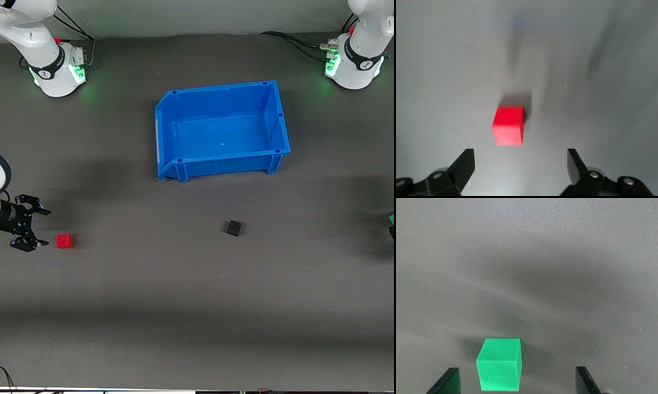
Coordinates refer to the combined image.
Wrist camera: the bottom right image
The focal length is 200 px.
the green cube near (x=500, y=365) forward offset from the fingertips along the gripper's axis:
0.9 centimetres.
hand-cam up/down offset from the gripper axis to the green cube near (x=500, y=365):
Up 0.9 centimetres.
